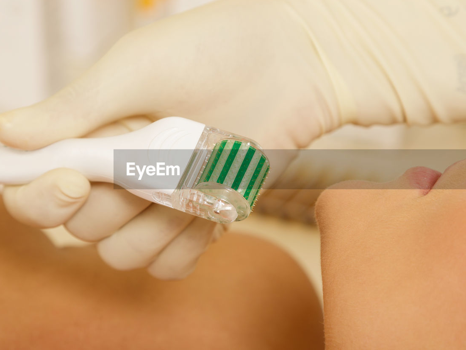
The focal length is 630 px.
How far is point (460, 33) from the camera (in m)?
0.317
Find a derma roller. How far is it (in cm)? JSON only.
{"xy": [196, 185], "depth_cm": 24.1}
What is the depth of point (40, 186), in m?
0.265
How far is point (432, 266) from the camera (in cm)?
19.0
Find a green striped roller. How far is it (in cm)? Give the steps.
Position in the image: (237, 168)
Endpoints: (210, 155), (264, 180)
Size in the image = sqrt((264 - 210)^2 + (180 - 155)^2) = 60 px
Actual size ≈ 2.2 cm
Distance from the camera = focal length * actual size / size in the image = 630 * 2.2 / 60 = 23.1 cm
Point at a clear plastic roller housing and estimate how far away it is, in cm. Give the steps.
Position in the image: (221, 177)
Endpoints: (193, 214), (251, 139)
Size in the image = sqrt((251 - 193)^2 + (214 - 139)^2) = 95 px
Actual size ≈ 3.5 cm
Distance from the camera = focal length * actual size / size in the image = 630 * 3.5 / 95 = 23.2 cm
